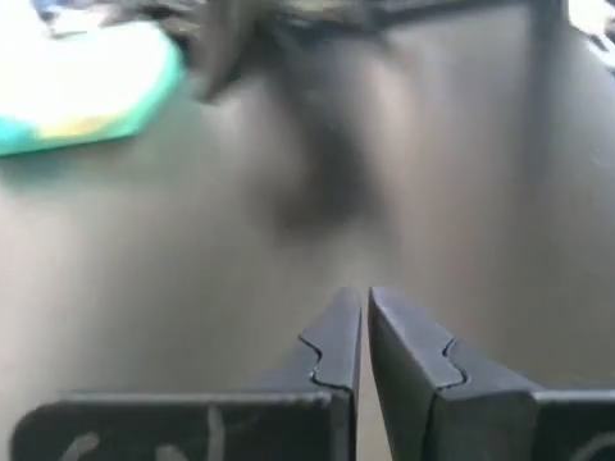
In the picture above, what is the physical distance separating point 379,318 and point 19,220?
439mm

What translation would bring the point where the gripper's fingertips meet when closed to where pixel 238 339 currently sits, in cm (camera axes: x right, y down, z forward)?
(-5.5, 4.5, 13.8)

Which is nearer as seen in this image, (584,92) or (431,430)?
(431,430)

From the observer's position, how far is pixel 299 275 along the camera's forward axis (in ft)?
0.884

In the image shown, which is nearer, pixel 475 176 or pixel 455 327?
pixel 455 327

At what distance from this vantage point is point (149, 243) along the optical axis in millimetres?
334

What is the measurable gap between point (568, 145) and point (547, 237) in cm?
9.4

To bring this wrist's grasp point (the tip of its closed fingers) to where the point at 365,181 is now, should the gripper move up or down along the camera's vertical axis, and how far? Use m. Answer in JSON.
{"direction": "up", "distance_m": 0.058}

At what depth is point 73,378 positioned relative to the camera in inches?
10.24

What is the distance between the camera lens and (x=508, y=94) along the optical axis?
35.0cm

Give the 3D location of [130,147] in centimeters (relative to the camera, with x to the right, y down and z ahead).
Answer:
(-19.4, -9.1, 46.3)

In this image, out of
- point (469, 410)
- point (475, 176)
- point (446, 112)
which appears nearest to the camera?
point (469, 410)

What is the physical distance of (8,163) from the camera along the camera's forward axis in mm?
518

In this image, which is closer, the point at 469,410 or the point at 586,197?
the point at 469,410

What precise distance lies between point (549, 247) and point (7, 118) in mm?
577

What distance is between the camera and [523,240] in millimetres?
242

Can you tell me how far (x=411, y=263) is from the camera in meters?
0.253

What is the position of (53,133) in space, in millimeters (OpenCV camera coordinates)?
(-301, -115, 503)

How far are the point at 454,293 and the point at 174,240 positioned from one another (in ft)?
0.697

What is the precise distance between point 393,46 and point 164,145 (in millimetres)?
280

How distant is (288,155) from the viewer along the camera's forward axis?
0.371m

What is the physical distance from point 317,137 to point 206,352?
0.711 feet

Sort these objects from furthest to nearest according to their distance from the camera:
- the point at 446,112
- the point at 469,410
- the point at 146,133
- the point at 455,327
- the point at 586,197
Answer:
the point at 146,133
the point at 446,112
the point at 586,197
the point at 455,327
the point at 469,410

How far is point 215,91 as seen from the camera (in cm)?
29.8

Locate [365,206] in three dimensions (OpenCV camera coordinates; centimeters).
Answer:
(4.2, -1.7, 29.9)

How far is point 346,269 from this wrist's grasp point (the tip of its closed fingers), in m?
0.155

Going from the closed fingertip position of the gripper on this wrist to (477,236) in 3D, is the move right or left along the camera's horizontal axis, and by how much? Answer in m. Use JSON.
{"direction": "right", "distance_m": 0.091}
